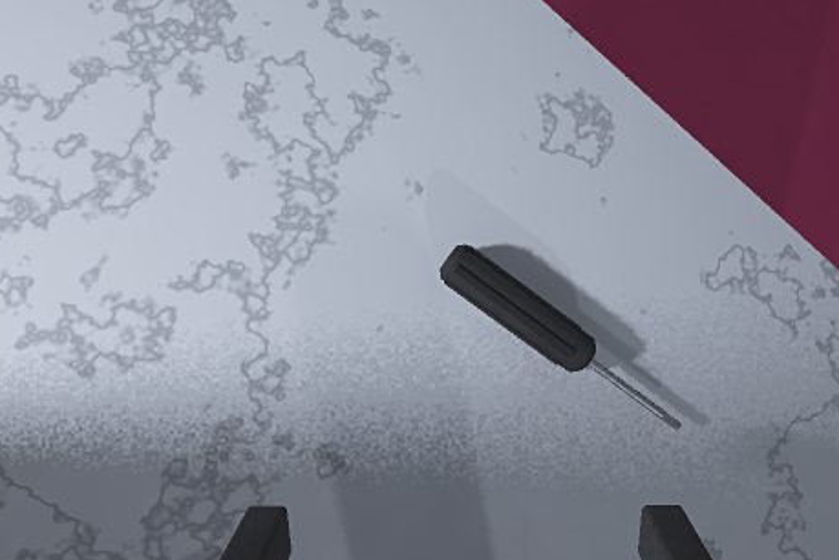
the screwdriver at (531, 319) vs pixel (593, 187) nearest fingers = screwdriver at (531, 319)
